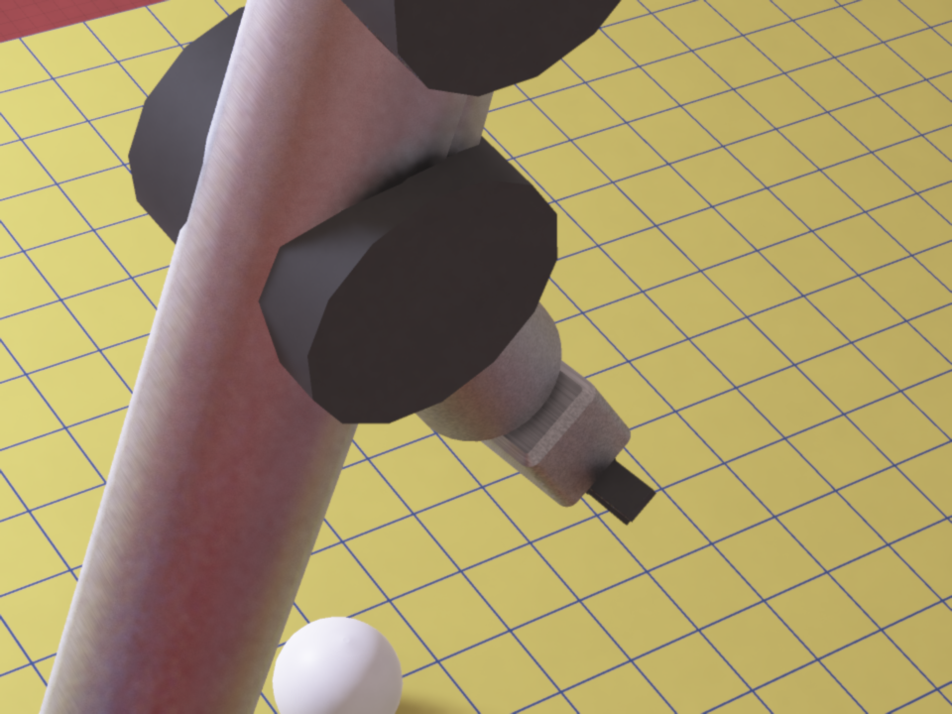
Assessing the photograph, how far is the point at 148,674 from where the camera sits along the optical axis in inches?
38.11

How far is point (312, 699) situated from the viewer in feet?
4.549

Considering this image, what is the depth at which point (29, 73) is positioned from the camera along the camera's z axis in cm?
182.5

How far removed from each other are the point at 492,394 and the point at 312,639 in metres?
0.450

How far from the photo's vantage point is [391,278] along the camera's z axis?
0.849 m

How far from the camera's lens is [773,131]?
1920mm

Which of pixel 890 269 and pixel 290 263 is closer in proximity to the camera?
pixel 290 263

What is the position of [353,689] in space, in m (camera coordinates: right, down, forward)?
(-0.066, 0.180, 1.385)

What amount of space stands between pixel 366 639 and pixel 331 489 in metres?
0.463

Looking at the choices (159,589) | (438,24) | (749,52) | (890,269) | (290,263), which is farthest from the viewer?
(749,52)

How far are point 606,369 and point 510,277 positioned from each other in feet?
2.653

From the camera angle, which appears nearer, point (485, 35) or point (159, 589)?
point (485, 35)

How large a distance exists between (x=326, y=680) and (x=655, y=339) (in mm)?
440

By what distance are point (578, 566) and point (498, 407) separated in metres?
0.586

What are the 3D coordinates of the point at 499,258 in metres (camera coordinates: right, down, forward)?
(0.008, -0.034, 0.881)

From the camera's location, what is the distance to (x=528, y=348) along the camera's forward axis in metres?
0.983

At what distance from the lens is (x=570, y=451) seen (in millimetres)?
1020

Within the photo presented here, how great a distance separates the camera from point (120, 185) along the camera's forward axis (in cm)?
175.2

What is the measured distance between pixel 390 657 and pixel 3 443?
1.009 ft

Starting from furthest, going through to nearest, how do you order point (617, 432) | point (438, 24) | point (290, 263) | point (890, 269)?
point (890, 269)
point (617, 432)
point (290, 263)
point (438, 24)

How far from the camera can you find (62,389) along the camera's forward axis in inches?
63.05

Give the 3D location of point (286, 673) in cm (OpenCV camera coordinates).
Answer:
(-10.4, 17.3, 139.8)
